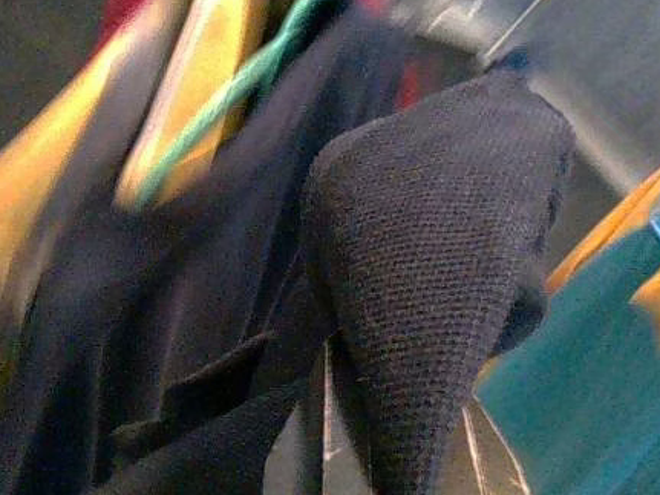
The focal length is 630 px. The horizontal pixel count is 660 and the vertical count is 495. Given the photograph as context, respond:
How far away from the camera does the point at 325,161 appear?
110 millimetres

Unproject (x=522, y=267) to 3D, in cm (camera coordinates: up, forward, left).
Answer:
(-0.3, 8.2, -2.5)

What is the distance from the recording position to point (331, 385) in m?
0.07

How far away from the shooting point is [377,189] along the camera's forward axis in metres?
0.09

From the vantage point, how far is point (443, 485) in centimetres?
6.4

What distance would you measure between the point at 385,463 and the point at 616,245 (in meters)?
0.57

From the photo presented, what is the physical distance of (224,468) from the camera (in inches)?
4.39

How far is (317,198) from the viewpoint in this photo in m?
0.10

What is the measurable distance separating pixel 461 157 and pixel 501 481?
0.05 metres

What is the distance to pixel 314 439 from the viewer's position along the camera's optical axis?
69mm

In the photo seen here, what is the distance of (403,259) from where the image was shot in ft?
0.26

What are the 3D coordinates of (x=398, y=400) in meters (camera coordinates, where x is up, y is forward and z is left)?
(-0.017, 0.068, -0.008)

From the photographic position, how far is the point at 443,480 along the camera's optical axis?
65 millimetres

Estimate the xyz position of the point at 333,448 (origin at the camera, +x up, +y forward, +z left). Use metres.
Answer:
(-0.022, 0.067, 0.000)

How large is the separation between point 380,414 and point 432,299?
1.5 cm
